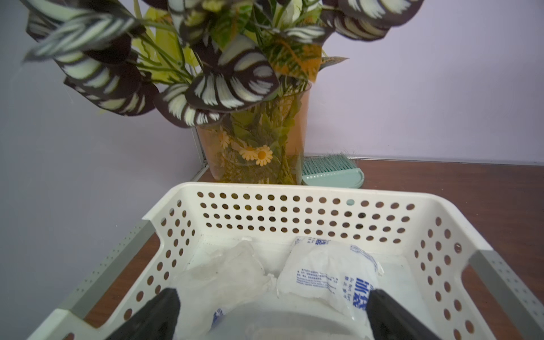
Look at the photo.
- Suppose a haze effect is added that grows stronger toward the bottom of the picture; which of the orange-tinted vase or the whitish ice pack looks hazier?
- the whitish ice pack
- Sliding a ruler held flat across the picture from its top edge downward, which of the whitish ice pack or the orange-tinted vase does the ruler reach first?
- the orange-tinted vase
